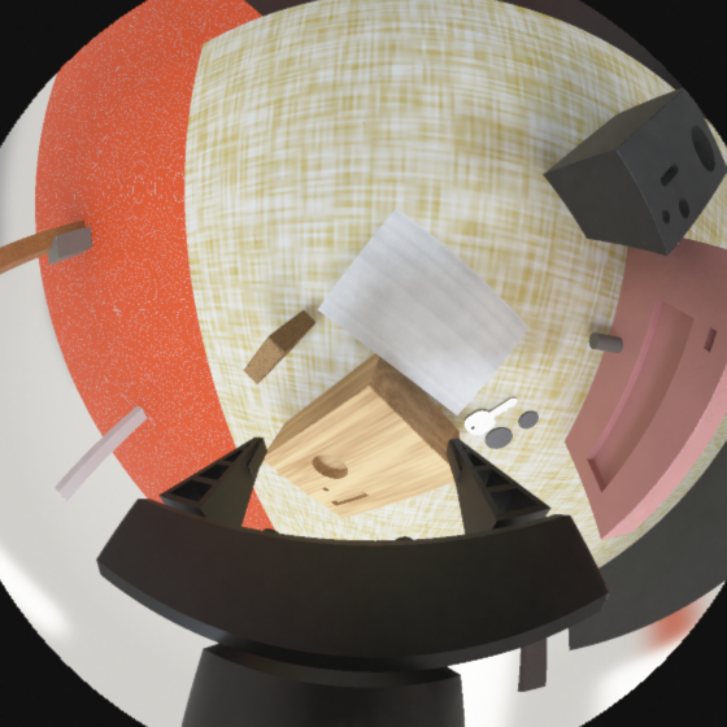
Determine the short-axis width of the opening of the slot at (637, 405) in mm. 36 mm
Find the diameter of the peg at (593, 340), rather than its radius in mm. 12 mm
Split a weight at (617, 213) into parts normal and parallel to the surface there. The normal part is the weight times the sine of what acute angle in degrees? 0 deg
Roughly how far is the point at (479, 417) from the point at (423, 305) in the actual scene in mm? 103 mm
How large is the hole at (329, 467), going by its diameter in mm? 29 mm
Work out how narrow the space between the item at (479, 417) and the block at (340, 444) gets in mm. 8 mm
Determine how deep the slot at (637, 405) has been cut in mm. 8 mm
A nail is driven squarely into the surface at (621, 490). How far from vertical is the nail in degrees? 90 deg
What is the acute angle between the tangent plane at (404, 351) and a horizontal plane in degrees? 16 deg
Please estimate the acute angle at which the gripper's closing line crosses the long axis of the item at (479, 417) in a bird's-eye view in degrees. 45 deg
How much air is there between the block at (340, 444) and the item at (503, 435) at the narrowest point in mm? 25 mm
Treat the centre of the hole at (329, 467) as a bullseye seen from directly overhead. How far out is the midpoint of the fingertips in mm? 75 mm
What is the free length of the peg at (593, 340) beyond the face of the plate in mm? 27 mm
